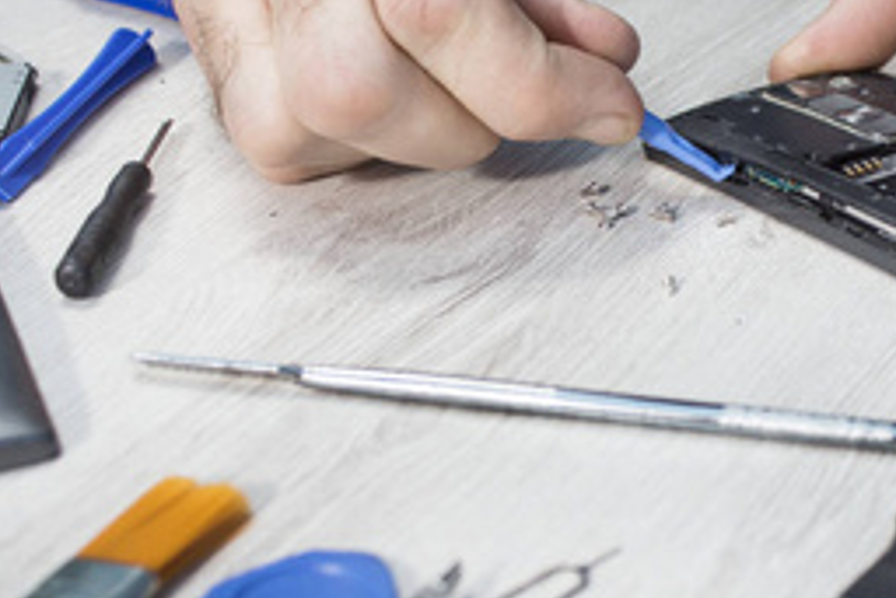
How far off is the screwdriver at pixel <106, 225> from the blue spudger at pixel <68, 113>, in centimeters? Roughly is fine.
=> 6cm
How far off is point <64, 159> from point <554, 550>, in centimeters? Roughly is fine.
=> 17cm
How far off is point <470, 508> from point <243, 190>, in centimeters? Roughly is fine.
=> 12cm
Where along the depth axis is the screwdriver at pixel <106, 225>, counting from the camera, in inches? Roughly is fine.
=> 16in
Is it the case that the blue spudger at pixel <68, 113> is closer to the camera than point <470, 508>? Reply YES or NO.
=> NO
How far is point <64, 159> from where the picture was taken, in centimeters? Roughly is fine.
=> 46cm
